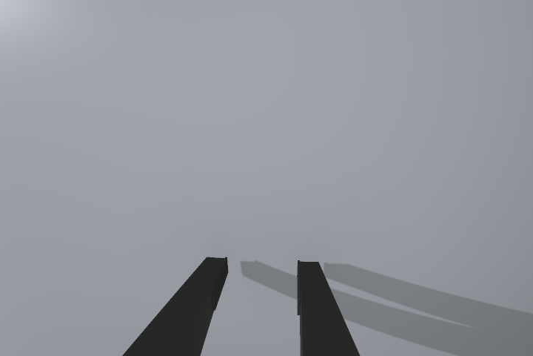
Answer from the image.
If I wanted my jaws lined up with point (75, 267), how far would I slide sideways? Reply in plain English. Around 92 mm left.
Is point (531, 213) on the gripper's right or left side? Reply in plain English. From what I can see, right.
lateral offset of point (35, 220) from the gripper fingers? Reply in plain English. Roughly 111 mm left.
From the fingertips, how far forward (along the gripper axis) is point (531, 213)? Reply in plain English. About 5 mm, forward only.
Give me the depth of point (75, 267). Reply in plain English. Somewhere near 116 mm.
